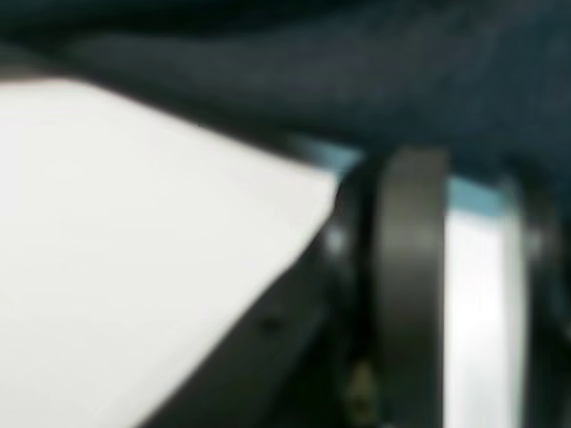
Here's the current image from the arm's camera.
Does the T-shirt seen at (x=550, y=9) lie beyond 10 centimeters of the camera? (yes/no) Yes.
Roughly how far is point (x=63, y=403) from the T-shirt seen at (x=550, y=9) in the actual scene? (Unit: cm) 11.4
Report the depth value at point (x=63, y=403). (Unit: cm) 13.1
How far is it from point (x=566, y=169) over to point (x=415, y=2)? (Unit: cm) 4.7
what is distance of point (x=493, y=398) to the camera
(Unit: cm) 13.7
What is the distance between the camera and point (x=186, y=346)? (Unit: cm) 13.6
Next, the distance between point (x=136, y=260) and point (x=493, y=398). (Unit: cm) 6.8
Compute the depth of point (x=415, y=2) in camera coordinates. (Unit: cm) 15.9
